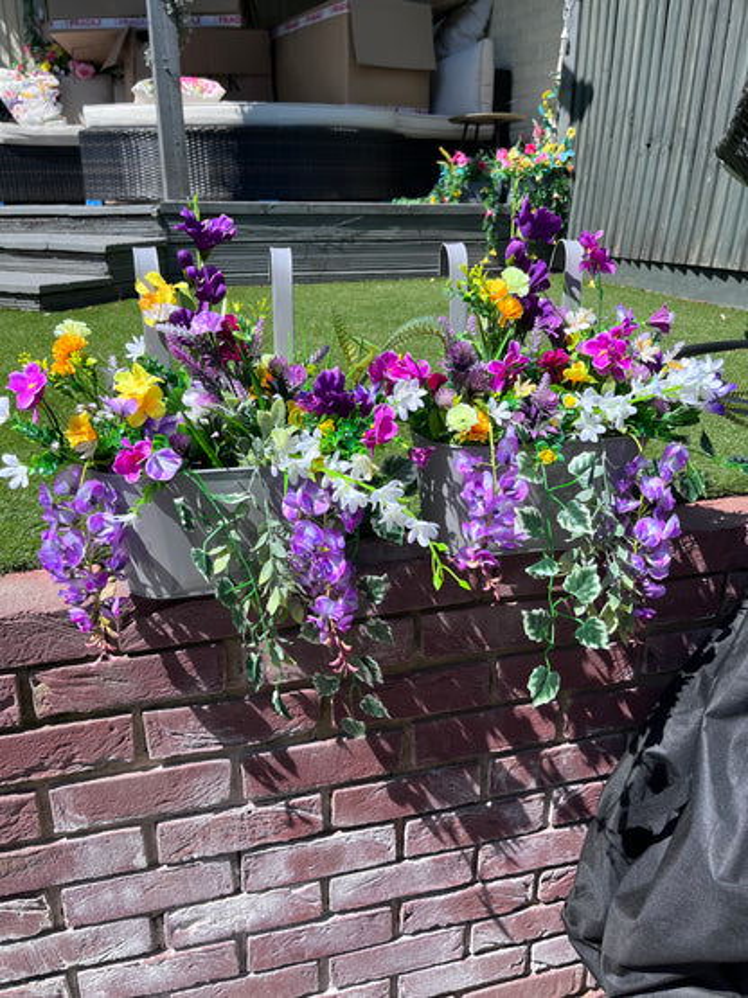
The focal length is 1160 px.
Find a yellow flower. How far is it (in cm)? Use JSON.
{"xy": [141, 394], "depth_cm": 123.9}
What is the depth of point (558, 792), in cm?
172.6
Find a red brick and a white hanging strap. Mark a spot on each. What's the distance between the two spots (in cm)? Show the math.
Red brick: pixel (128, 680), depth ~ 143.3 cm
White hanging strap: pixel (141, 274), depth ~ 135.9 cm
Difference in the image plane ~ 48.8 cm
Depth difference = 143.3 - 135.9 = 7.4 cm
Total distance = sqrt(difference in the image plane**2 + depth difference**2) = sqrt(48.8**2 + 7.4**2) = 49.4 cm
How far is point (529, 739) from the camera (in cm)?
167.4
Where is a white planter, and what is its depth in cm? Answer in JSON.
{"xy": [452, 486], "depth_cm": 137.3}
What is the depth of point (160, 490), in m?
1.286
